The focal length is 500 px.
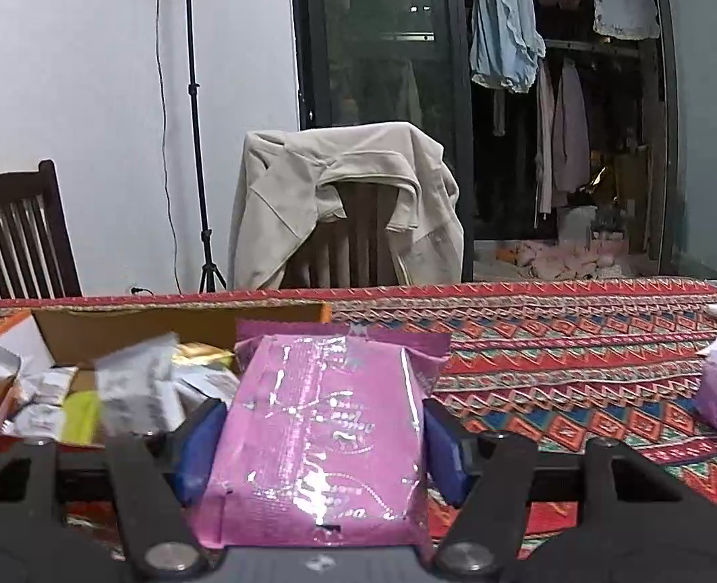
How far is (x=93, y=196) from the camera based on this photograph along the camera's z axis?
134.7 centimetres

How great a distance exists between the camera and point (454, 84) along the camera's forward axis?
1.885 m

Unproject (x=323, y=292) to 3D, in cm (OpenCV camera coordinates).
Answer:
(-4.8, 0.1, 68.6)

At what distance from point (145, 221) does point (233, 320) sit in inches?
54.88

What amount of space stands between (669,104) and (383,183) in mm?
1658

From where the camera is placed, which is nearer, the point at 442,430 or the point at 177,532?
the point at 177,532

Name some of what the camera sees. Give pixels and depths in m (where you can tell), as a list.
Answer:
- box [187,324]
- pink snack packet [322,432]: 0.117 m

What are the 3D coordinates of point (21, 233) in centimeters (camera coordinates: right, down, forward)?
(-80.0, -13.9, 99.7)

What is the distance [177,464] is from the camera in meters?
0.087

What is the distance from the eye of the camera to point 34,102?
1.039 m

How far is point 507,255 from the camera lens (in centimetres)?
332.1

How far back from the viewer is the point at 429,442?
0.385 ft

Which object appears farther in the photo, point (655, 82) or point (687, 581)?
point (655, 82)

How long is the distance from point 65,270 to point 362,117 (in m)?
1.334

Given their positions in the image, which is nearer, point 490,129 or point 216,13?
point 216,13

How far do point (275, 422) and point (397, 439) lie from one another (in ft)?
0.098

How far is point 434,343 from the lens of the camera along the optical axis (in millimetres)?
154

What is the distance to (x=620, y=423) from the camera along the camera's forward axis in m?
0.356
